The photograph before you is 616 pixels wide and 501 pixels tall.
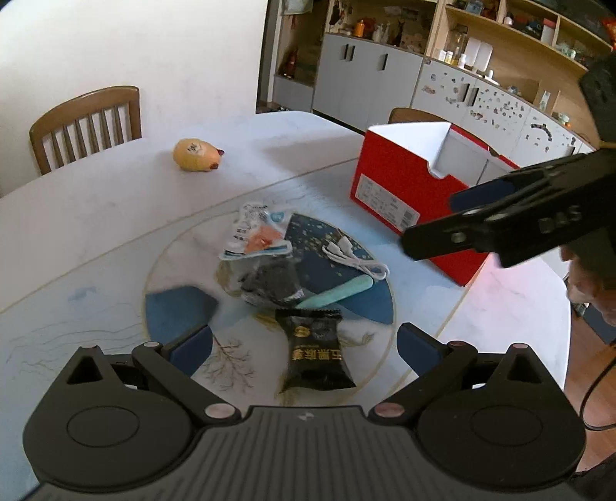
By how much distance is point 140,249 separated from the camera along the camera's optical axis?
26.4 centimetres

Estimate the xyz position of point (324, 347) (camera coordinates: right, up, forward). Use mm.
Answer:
(12, -61, 191)

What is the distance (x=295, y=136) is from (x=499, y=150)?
1.66 m

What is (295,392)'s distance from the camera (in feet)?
0.64

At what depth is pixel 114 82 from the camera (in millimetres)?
721

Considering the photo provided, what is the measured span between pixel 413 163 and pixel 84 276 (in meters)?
0.37

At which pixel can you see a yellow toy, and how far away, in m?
(196, 155), 0.357 m

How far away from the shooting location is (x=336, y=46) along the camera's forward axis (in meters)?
1.97

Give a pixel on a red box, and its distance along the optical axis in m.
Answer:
(392, 192), 0.333 m

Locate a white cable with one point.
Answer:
[353, 260]

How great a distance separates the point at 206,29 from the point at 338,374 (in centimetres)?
126.6

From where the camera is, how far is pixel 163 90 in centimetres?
90.2

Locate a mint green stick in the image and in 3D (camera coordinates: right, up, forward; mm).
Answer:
[335, 293], at (25, -32, 254)

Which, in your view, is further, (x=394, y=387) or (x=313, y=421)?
(x=394, y=387)

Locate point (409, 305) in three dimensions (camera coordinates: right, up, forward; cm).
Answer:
(10.3, -4.7, 27.3)

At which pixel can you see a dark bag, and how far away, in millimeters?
[268, 282], 231 millimeters

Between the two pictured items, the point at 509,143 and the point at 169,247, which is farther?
the point at 509,143

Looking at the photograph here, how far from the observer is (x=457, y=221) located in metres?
0.11

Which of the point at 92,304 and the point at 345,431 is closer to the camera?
the point at 345,431

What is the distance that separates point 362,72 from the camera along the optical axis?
1.94 metres

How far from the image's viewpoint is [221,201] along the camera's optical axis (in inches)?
13.48

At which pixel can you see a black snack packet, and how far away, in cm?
[315,350], 18.7 cm

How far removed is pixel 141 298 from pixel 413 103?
2.16 m
